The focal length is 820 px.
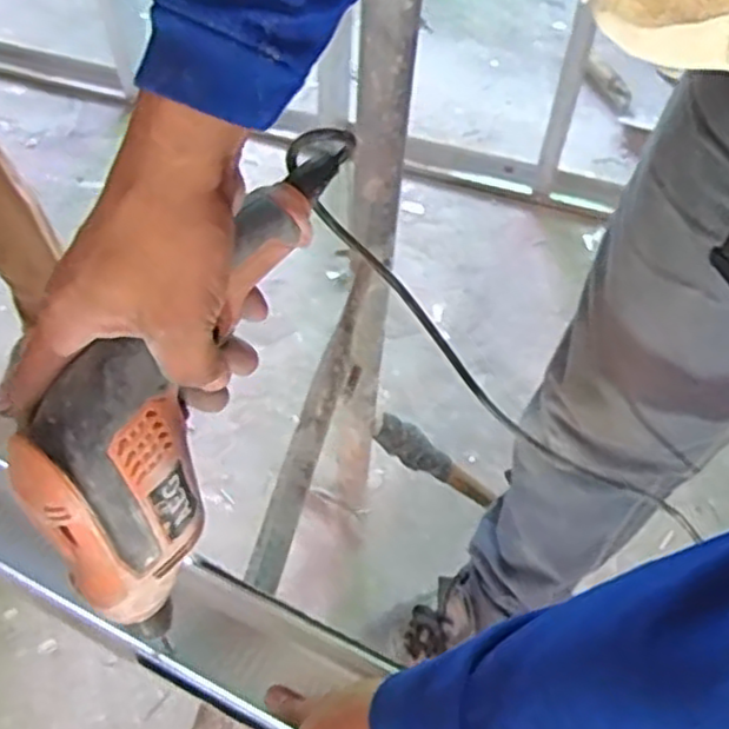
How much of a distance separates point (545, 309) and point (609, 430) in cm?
64.2

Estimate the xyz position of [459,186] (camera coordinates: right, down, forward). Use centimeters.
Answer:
(17.2, -32.0, 147.6)

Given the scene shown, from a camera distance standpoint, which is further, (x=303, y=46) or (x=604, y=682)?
(x=303, y=46)

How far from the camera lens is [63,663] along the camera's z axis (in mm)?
1006

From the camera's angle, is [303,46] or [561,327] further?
[561,327]

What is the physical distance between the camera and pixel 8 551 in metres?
0.578

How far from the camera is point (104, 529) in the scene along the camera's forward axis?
378 millimetres

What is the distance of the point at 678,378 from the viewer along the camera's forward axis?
1.957 ft

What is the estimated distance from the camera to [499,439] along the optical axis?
117.5 cm

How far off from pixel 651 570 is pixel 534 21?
1567 millimetres

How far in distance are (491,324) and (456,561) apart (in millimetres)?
391

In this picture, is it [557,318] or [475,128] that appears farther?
[475,128]

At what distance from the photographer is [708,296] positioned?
53.7cm

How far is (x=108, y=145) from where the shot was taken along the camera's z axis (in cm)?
144.1

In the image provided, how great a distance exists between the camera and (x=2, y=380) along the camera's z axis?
1.206 meters

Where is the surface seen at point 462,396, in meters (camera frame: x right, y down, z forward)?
(0.149, 0.048, 1.247)

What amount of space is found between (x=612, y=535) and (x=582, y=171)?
0.822 metres

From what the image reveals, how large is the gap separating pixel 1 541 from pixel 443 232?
3.224 feet

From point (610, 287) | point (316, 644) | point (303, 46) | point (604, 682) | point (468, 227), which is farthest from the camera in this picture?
point (468, 227)

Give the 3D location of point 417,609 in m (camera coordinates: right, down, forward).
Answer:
(0.063, 0.291, 0.971)

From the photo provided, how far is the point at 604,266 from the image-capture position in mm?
624

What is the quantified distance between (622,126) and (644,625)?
140.4cm

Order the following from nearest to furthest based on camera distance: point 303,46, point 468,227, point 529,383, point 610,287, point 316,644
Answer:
point 303,46 < point 316,644 < point 610,287 < point 529,383 < point 468,227
